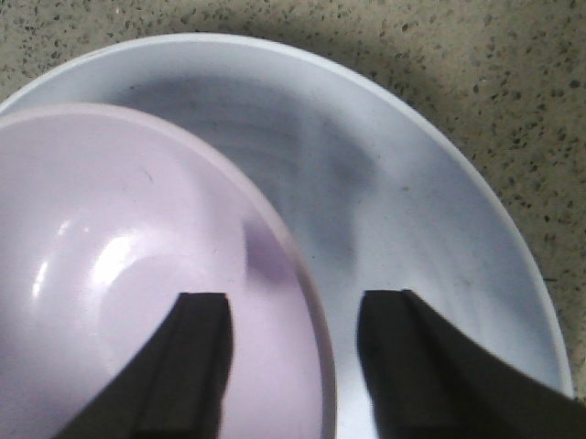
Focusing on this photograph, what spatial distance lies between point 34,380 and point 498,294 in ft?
0.49

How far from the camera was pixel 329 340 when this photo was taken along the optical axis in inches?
3.99

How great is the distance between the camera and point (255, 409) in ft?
0.46

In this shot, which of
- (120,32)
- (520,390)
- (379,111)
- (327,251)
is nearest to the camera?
(520,390)

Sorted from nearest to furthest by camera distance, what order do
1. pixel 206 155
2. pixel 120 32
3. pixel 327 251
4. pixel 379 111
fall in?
pixel 206 155
pixel 379 111
pixel 327 251
pixel 120 32

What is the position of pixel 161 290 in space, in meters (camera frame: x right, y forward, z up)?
(-0.045, 0.156, -0.029)

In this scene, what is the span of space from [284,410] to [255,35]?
0.427 ft

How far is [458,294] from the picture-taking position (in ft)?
0.45

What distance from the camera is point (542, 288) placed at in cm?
12.0

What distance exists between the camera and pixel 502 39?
0.505 ft

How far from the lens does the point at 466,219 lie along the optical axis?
5.11 inches

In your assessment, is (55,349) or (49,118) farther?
(55,349)

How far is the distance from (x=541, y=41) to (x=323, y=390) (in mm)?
132

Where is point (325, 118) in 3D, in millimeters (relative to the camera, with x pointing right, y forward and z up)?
(11, 143, 28)

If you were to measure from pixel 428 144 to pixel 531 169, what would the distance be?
0.148 feet

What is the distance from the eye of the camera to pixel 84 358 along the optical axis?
0.16 metres

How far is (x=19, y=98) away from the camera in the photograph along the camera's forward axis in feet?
0.49

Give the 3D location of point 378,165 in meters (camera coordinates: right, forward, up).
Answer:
(0.027, 0.142, 0.013)

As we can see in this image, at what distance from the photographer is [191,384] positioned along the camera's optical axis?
0.08m

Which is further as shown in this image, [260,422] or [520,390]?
[260,422]

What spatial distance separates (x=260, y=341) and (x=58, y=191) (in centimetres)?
8.0

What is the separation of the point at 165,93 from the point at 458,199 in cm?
9.9

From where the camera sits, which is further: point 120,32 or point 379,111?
point 120,32
